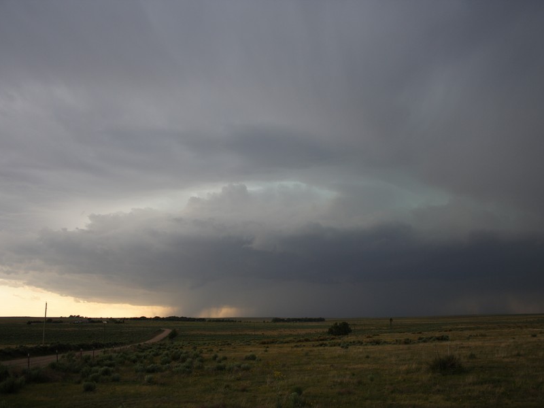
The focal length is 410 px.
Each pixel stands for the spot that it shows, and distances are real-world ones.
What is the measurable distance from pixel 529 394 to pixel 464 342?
2648 cm

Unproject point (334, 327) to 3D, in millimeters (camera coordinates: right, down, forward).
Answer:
(11363, 22534, 73781)

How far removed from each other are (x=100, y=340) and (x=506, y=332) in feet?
214

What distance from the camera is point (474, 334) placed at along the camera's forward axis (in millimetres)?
52046

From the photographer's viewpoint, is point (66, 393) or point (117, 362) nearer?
point (66, 393)

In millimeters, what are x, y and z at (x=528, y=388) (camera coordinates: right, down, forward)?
(10432, 7526, 16372)

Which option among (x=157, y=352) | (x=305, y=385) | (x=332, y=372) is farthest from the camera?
(x=157, y=352)

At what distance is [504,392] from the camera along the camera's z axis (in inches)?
627

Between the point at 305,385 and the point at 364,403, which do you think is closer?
the point at 364,403

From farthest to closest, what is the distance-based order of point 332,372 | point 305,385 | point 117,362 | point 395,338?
point 395,338 → point 117,362 → point 332,372 → point 305,385

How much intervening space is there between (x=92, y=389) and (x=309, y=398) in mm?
11322

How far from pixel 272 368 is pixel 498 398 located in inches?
575

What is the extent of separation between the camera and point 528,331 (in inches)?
2069

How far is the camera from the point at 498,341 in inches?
1460

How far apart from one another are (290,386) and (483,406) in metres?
8.45

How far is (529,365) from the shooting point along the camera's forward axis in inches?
856

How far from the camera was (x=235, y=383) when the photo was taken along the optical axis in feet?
68.4

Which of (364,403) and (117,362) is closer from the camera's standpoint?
(364,403)

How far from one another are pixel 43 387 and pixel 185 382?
7358 mm

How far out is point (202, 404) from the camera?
15.7m

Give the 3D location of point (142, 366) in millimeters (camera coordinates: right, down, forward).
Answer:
(-9043, 11342, 28450)

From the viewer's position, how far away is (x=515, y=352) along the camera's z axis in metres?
26.9

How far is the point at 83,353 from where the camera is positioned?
4277 cm
